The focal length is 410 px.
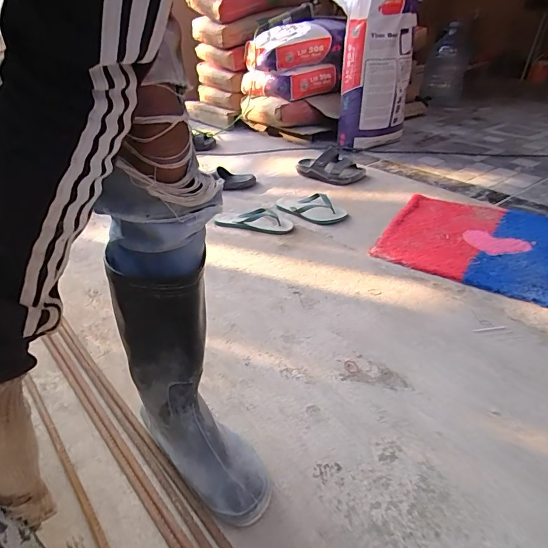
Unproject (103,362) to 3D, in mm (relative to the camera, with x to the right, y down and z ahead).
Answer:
(-366, 188, 868)

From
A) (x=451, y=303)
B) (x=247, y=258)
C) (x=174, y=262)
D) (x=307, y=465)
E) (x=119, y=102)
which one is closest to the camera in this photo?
(x=119, y=102)

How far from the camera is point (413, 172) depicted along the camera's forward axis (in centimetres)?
180.4

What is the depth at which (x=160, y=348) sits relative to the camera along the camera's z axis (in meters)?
0.52

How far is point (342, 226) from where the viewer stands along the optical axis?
144.1 centimetres

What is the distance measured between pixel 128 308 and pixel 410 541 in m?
0.48

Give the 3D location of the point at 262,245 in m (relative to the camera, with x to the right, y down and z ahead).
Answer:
(-0.041, -0.097, 1.357)

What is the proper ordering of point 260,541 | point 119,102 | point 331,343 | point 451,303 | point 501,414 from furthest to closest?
point 451,303, point 331,343, point 501,414, point 260,541, point 119,102

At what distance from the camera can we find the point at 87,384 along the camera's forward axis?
2.571ft

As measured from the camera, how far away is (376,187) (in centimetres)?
169.1

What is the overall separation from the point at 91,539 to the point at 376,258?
1.00 m

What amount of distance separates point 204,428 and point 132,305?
0.23 meters

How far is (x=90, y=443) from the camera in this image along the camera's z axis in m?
0.68

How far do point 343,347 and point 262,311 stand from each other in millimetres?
223

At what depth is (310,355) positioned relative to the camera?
881 millimetres

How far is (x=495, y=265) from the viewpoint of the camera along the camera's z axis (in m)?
1.21

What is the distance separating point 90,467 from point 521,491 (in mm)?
650

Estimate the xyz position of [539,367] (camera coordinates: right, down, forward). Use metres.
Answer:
(0.554, 0.193, 0.899)

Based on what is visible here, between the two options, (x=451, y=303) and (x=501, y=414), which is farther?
(x=451, y=303)

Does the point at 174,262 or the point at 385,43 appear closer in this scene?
the point at 174,262

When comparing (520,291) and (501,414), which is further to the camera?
(520,291)

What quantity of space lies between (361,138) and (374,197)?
576 mm

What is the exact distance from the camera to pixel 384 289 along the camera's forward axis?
1.14 m
